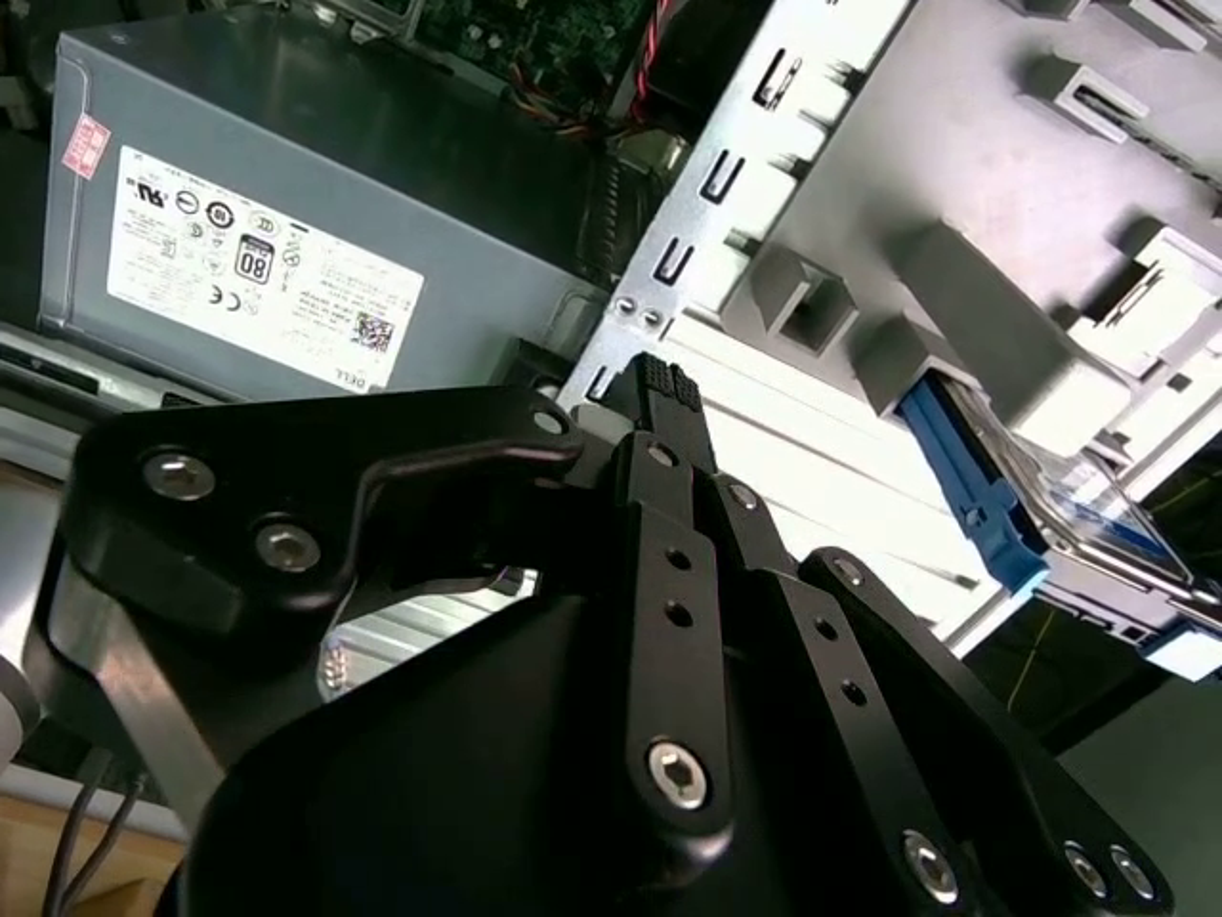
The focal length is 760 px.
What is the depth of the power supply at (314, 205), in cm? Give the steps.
True size ≈ 14.3 cm
Edge pixels: (51, 187), (594, 226)
Size in the image = √((594 - 51)² + (226 - 187)²) = 544 px
Distance = focal length · true size / size in the image = 760 · 14.3 / 544 = 20.0 cm
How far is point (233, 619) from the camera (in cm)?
6.7
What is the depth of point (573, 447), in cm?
11.3
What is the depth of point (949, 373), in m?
0.34
